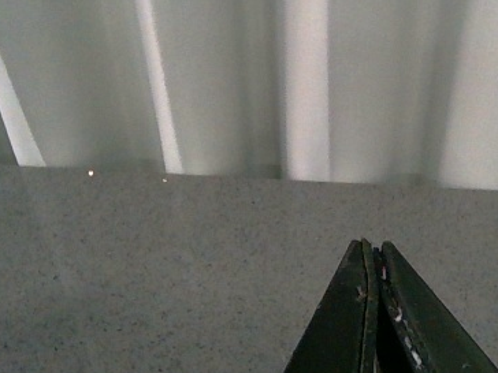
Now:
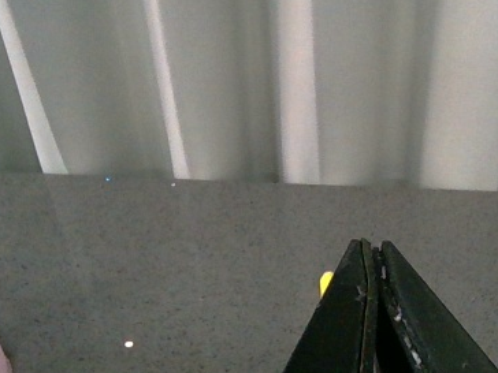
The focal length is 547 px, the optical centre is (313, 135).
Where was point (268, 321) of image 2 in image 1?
[276, 349]
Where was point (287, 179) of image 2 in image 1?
[293, 175]
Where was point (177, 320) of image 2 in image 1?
[169, 346]
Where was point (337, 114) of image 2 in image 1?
[350, 104]
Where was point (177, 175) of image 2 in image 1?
[168, 169]
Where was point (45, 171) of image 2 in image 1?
[21, 163]
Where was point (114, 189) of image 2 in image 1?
[98, 185]
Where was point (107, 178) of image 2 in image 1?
[90, 172]
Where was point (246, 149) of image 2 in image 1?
[247, 141]
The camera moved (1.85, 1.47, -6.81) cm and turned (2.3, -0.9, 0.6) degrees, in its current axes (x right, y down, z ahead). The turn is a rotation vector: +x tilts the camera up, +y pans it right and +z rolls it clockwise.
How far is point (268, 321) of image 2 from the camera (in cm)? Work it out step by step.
Match in image 1: (276, 349)
Lens distortion: small
With the camera's turn undone = (276, 349) rotated by (-2.3, 0.9, -0.6) degrees = (286, 375)
Disparity in y = 375 - 321 = 54 px
Pixels from centre = 375 - 135 = 240 px
Depth = (focal length * move down - pixels from centre * move ahead) / disparity = (547 * 1.47 - 240 * (-6.81)) / 54 = (804.09 - (-1634.4)) / 54 = 2438.49 / 54 = 45.2 cm
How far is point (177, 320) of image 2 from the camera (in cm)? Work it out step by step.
Match in image 1: (169, 346)
Lens distortion: small
With the camera's turn undone = (169, 346) rotated by (-2.3, 0.9, -0.6) degrees = (178, 372)
Disparity in y = 372 - 320 = 52 px
Pixels from centre = 372 - 135 = 237 px
Depth = (focal length * move down - pixels from centre * move ahead) / disparity = (547 * 1.47 - 237 * (-6.81)) / 52 = (804.09 - (-1613.97)) / 52 = 2418.06 / 52 = 46.5 cm
